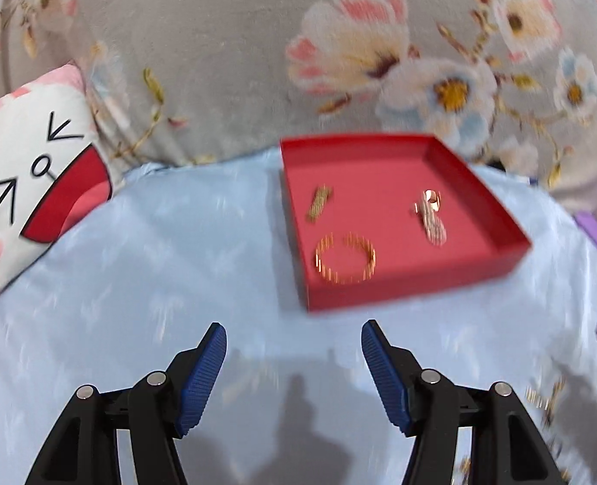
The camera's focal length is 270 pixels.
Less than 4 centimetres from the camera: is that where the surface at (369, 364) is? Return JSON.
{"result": false}
